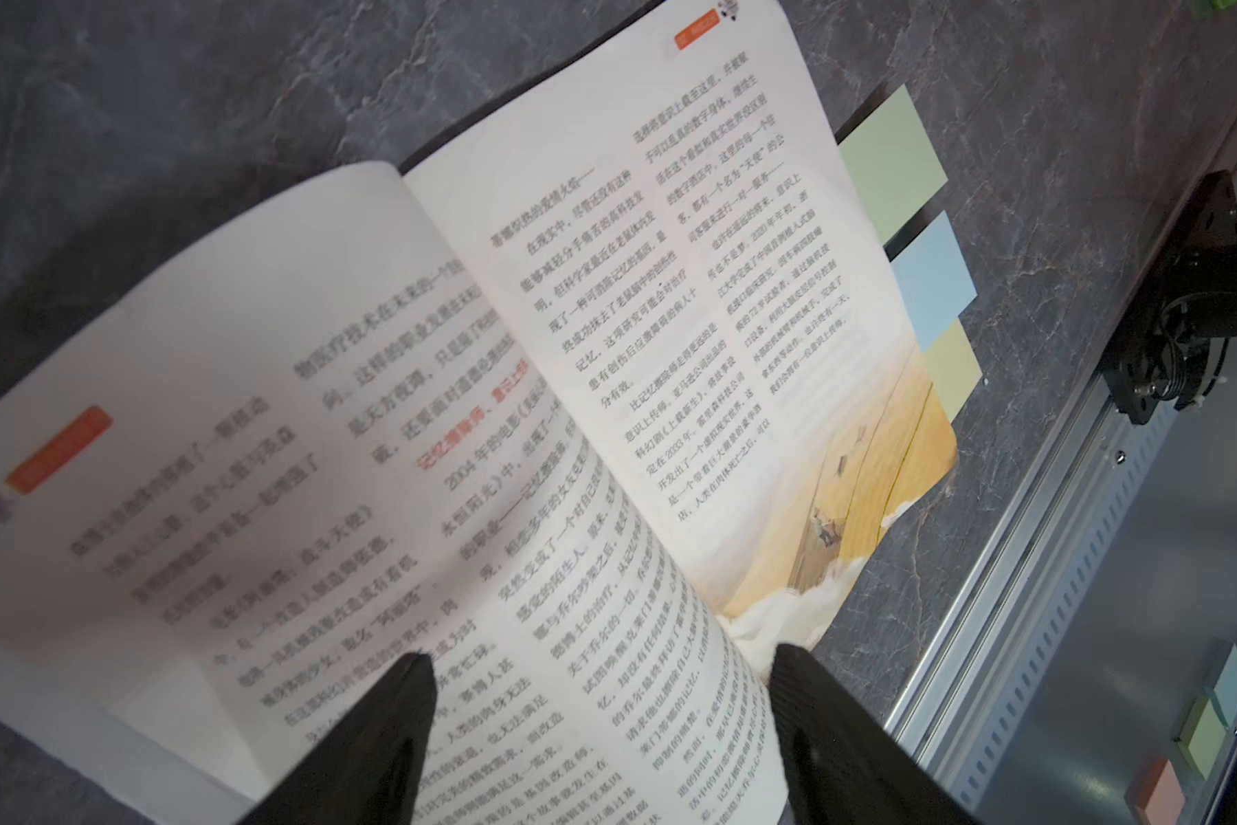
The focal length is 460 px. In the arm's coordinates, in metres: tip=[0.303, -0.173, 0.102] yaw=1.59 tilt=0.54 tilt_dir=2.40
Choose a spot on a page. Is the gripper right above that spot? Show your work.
Page: pixel (647, 210)
Going straight down, the gripper lands at: (543, 572)
Error right in the picture ≈ 0.052 m
Error up in the picture ≈ 0.114 m
Picture right, in the arm's axes = (cos(yaw), sin(yaw)) = (cos(1.59), sin(1.59)) = (-0.019, 1.000)
Picture up, in the arm's axes = (-sin(yaw), cos(yaw)) = (-1.000, -0.019)
Move = error right × picture right + error up × picture up = 0.052 × (-0.019, 1.000) + 0.114 × (-1.000, -0.019) = (-0.115, 0.050) m
New position = tip + move = (0.303, -0.173) + (-0.115, 0.050) = (0.188, -0.123) m
Distance to move = √((-0.115)² + 0.050²) = 0.125 m
Lined up (within 0.02 m)? 0.125 ≥ 0.02, so no
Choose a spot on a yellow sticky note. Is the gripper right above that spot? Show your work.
Yellow sticky note: pixel (949, 359)
Going straight down, the gripper lands at: (543, 572)
Error right in the picture ≈ 0.255 m
Error up in the picture ≈ 0.059 m
Picture right, in the arm's axes = (cos(yaw), sin(yaw)) = (cos(1.59), sin(1.59)) = (-0.019, 1.000)
Picture up, in the arm's axes = (-sin(yaw), cos(yaw)) = (-1.000, -0.019)
Move = error right × picture right + error up × picture up = 0.255 × (-0.019, 1.000) + 0.059 × (-1.000, -0.019) = (-0.064, 0.254) m
New position = tip + move = (0.303, -0.173) + (-0.064, 0.254) = (0.239, 0.081) m
Distance to move = √((-0.064)² + 0.254²) = 0.262 m
Lined up (within 0.02 m)? 0.262 ≥ 0.02, so no
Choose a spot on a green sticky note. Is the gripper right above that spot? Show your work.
Green sticky note: pixel (894, 167)
Going straight down, the gripper lands at: (543, 572)
Error right in the picture ≈ 0.188 m
Error up in the picture ≈ 0.147 m
Picture right, in the arm's axes = (cos(yaw), sin(yaw)) = (cos(1.59), sin(1.59)) = (-0.019, 1.000)
Picture up, in the arm's axes = (-sin(yaw), cos(yaw)) = (-1.000, -0.019)
Move = error right × picture right + error up × picture up = 0.188 × (-0.019, 1.000) + 0.147 × (-1.000, -0.019) = (-0.151, 0.185) m
New position = tip + move = (0.303, -0.173) + (-0.151, 0.185) = (0.152, 0.012) m
Distance to move = √((-0.151)² + 0.185²) = 0.239 m
Lined up (within 0.02 m)? 0.239 ≥ 0.02, so no
